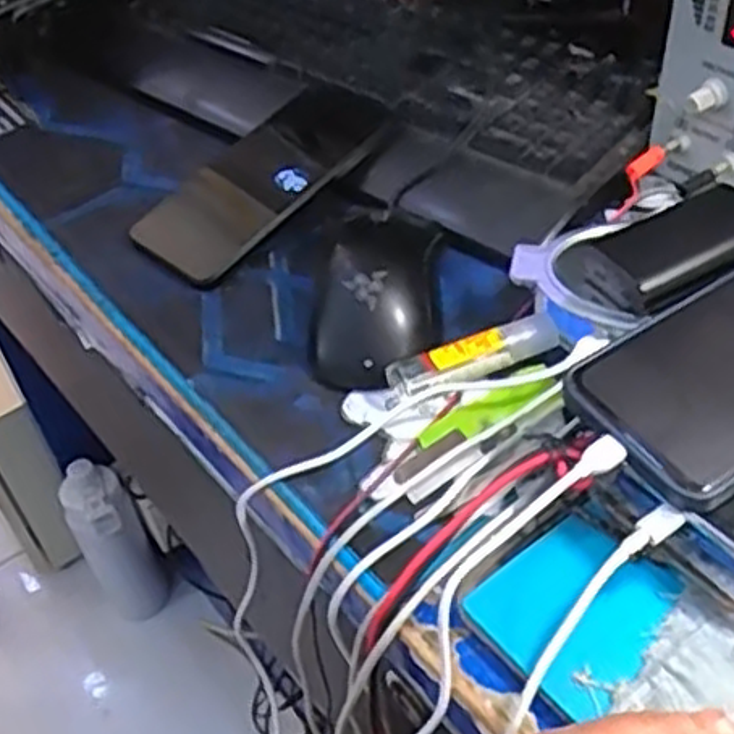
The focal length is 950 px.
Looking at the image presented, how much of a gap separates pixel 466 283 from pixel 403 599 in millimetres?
201

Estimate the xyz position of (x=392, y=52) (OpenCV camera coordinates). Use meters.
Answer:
(0.018, -0.221, 0.663)

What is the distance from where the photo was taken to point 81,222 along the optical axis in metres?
0.605

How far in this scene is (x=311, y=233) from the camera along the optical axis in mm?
566

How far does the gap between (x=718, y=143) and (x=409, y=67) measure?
0.734ft

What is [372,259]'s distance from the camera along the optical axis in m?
0.484

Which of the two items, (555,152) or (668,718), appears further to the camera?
(555,152)

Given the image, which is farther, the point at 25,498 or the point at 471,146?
the point at 25,498

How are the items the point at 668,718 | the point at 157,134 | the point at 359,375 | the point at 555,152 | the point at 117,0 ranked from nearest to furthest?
the point at 668,718
the point at 359,375
the point at 555,152
the point at 157,134
the point at 117,0

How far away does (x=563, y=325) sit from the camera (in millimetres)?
470

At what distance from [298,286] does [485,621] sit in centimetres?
24.0

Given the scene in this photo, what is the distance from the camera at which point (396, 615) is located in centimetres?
38.3

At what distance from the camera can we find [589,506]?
0.404 metres

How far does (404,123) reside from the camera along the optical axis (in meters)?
0.599

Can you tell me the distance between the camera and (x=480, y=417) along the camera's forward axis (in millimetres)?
444

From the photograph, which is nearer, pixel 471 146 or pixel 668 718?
pixel 668 718

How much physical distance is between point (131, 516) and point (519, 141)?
0.816 metres

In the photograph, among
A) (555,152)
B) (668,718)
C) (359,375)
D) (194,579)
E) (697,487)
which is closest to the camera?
(668,718)

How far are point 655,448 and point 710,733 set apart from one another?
0.345 ft

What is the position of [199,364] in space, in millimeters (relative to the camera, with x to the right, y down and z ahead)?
(-87, -1, 499)

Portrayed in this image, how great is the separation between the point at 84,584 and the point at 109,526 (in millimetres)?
226

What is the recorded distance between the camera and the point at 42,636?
1.381 meters

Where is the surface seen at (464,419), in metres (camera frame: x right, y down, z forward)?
(0.046, 0.025, 0.446)
